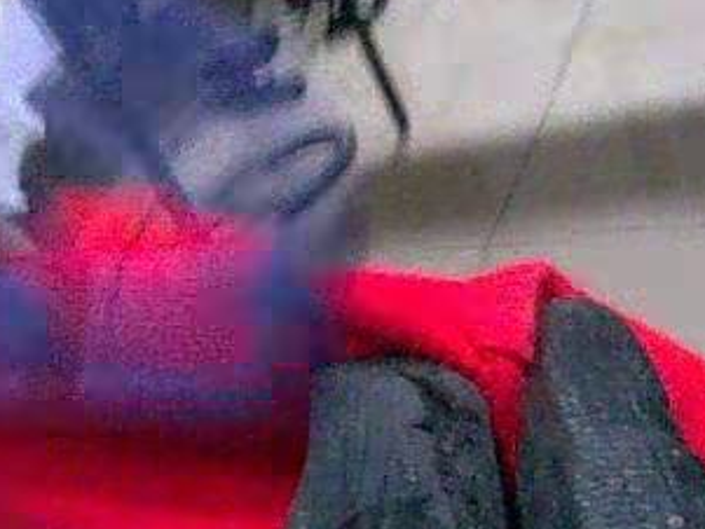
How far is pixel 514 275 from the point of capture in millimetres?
90

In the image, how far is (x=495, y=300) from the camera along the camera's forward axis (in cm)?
8.5

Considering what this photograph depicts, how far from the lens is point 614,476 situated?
0.065 metres

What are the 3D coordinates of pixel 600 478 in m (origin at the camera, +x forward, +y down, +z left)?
(0.065, 0.015, -0.018)

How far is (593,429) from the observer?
69 mm

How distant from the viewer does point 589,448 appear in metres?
0.067

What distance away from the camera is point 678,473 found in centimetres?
6.5

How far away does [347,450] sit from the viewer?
0.070m

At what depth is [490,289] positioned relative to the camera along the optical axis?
0.089 meters

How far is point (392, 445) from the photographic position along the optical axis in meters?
0.069
